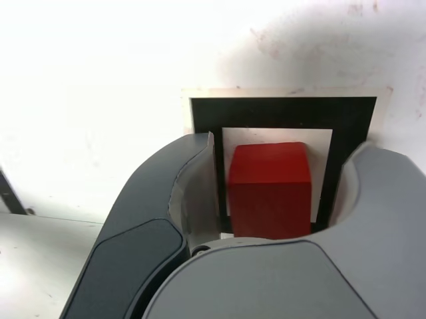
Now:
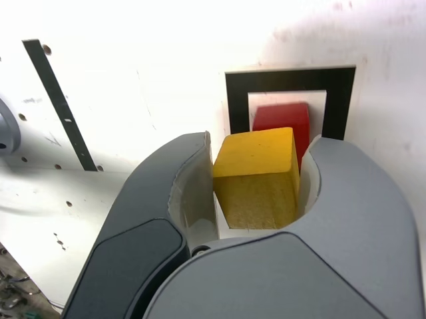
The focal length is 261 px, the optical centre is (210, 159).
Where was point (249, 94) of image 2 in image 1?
[224, 129]
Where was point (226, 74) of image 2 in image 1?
[192, 99]
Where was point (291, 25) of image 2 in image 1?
[286, 35]
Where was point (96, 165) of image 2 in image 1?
[25, 208]
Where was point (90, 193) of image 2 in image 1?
[21, 240]
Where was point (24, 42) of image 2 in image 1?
out of view
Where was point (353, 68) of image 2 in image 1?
[373, 98]
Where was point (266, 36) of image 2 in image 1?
[249, 49]
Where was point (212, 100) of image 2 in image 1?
[174, 134]
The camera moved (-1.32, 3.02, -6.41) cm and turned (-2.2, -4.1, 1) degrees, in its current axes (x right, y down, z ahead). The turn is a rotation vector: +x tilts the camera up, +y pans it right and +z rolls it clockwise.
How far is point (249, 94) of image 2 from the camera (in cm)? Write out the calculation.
Match in image 1: (224, 129)
Lens distortion: small
With the camera's turn undone = (224, 129) rotated by (2.2, 4.1, -1) degrees = (242, 118)
Disparity in y = 118 - 94 = 24 px
Pixels from centre = 118 - 159 = -41 px
Depth = (focal length * move down - pixels from centre * move ahead) / disparity = (261 * 3.02 - (-41) * (-6.41)) / 24 = (788.22 - 262.81) / 24 = 525.41 / 24 = 21.9 cm
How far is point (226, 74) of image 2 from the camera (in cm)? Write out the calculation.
Match in image 1: (192, 99)
Lens distortion: small
With the camera's turn undone = (192, 99) rotated by (2.2, 4.1, -1) degrees = (209, 89)
Disparity in x = 209 - 226 = -17 px
Pixels from centre = 209 - 210 = -1 px
Depth = (focal length * move right - pixels from centre * move ahead) / disparity = (261 * (-1.32) - (-1) * (-6.41)) / (-17) = (-344.52 - 6.41) / (-17) = -350.93 / (-17) = 20.6 cm
